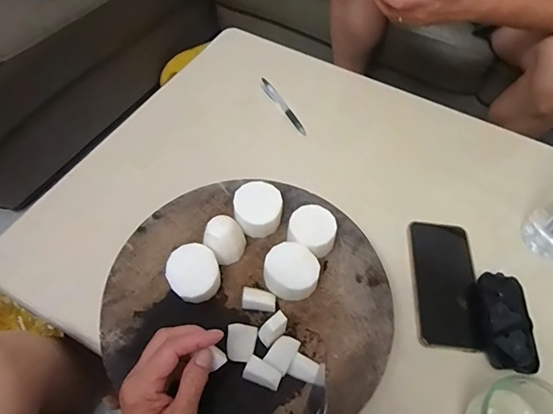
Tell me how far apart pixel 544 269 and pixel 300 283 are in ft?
1.376

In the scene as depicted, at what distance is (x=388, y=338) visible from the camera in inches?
17.00

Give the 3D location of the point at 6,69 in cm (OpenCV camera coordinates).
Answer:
(-55.3, -28.1, 83.6)

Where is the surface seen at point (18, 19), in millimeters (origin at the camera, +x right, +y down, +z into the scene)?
(-545, -396, 861)

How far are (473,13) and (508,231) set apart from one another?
355 mm

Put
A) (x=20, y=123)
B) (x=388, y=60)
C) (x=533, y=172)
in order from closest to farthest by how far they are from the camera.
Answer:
(x=533, y=172), (x=20, y=123), (x=388, y=60)

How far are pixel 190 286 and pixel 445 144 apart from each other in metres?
0.526

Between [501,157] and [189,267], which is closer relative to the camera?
[189,267]

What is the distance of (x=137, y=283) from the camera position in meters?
0.445

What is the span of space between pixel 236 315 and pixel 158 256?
114 mm

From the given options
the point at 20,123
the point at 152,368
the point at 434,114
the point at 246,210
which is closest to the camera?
the point at 152,368

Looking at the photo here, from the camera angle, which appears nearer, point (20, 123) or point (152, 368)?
point (152, 368)

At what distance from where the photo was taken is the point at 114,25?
3.350 feet

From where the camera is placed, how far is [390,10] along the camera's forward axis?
0.660 metres

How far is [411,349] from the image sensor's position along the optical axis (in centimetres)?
46.4

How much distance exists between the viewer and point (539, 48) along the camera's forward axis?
718 millimetres

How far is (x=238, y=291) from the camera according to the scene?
0.450 meters

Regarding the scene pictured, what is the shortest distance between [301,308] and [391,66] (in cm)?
85.7

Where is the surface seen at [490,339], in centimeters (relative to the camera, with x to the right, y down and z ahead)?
(24.4, 15.2, 46.5)

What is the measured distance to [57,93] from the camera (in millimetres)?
1019

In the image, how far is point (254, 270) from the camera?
0.465 metres

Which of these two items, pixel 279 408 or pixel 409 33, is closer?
pixel 279 408

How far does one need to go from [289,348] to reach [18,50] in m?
0.830
